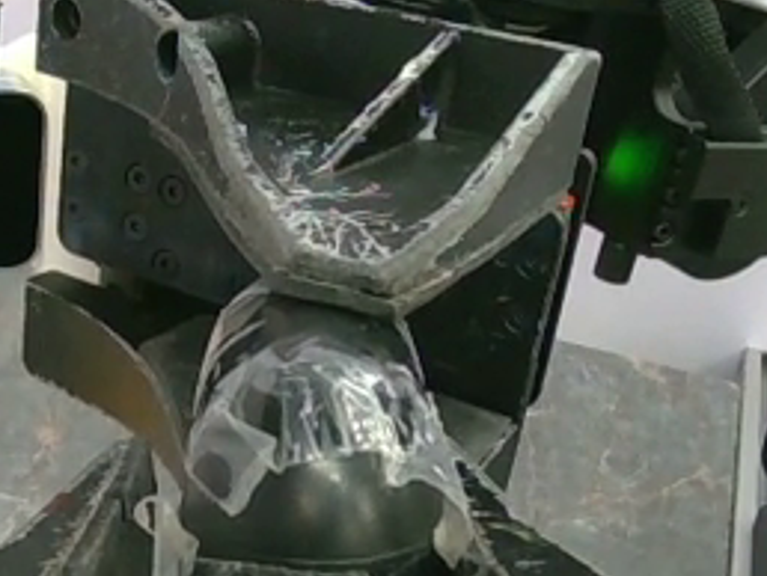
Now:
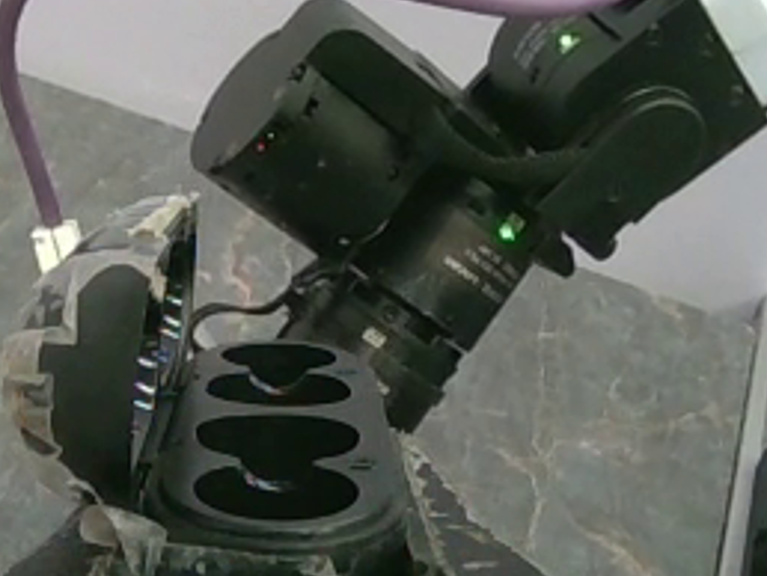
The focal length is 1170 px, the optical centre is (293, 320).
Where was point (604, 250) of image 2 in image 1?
moved
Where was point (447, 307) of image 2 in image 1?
moved
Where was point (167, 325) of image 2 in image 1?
moved
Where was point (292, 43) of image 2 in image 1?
moved
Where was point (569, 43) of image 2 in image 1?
moved
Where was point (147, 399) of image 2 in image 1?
moved
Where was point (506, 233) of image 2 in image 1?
moved
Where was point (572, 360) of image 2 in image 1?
[560, 437]
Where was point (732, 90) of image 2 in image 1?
moved
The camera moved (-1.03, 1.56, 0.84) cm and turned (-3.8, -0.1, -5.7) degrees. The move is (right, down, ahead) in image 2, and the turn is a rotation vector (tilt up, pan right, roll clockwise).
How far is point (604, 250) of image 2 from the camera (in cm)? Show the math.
Same point in image 1: it moved, so can't triangulate
Depth by eye ≈ 37.4 cm
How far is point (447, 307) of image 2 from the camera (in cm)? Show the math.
Same point in image 1: it moved, so can't triangulate
Depth by eye ≈ 38.0 cm
